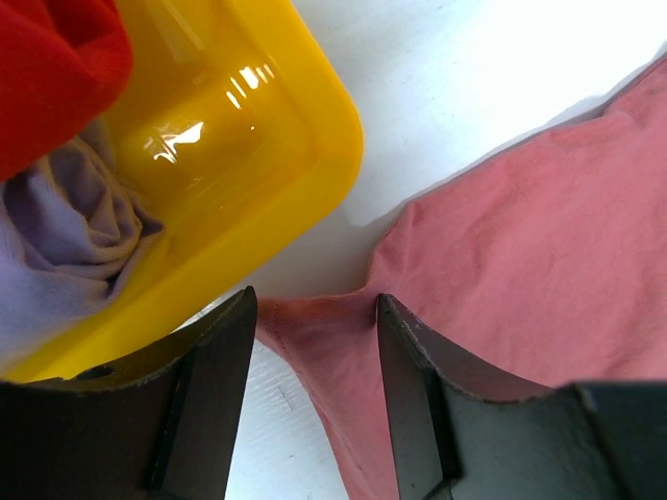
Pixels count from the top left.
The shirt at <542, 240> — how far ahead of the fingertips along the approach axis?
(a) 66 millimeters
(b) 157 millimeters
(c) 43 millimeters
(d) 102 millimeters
c
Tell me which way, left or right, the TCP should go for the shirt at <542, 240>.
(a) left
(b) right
b
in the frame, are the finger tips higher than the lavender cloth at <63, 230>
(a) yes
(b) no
b
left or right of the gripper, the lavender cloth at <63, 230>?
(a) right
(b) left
b
